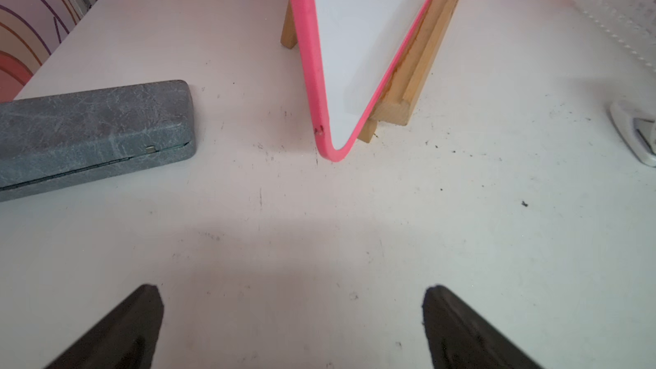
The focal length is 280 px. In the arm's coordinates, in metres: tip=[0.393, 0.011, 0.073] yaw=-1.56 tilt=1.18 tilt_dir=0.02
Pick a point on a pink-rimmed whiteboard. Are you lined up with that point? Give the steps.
Pink-rimmed whiteboard: at (365, 8)
Going straight down, the gripper lands at: (291, 333)
Offset right in the image ≈ 0.034 m
Offset up in the image ≈ 0.099 m
Image right, in the arm's axes = (cos(yaw), sin(yaw)) = (cos(-1.56), sin(-1.56)) = (0.011, -1.000)
Image up, in the arm's axes = (-sin(yaw), cos(yaw)) = (1.000, 0.011)
Move = offset right * image right + offset up * image up = 0.034 * (0.011, -1.000) + 0.099 * (1.000, 0.011) = (0.099, -0.033) m
Target = tip + move = (0.393, 0.011) + (0.099, -0.033) = (0.492, -0.022) m
Distance to move = sqrt(0.099^2 + (-0.033)^2) = 0.104 m
Lined up (within 0.02 m)? 0.104 >= 0.02, so no
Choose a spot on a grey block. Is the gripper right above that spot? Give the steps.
Grey block: at (57, 141)
Going straight down, the gripper lands at: (291, 333)
Offset right in the image ≈ -0.150 m
Offset up in the image ≈ 0.094 m
Image right, in the arm's axes = (cos(yaw), sin(yaw)) = (cos(-1.56), sin(-1.56)) = (0.011, -1.000)
Image up, in the arm's axes = (-sin(yaw), cos(yaw)) = (1.000, 0.011)
Move = offset right * image right + offset up * image up = -0.150 * (0.011, -1.000) + 0.094 * (1.000, 0.011) = (0.092, 0.151) m
Target = tip + move = (0.393, 0.011) + (0.092, 0.151) = (0.485, 0.162) m
Distance to move = sqrt(0.092^2 + 0.151^2) = 0.177 m
Lined up (within 0.02 m)? 0.177 >= 0.02, so no
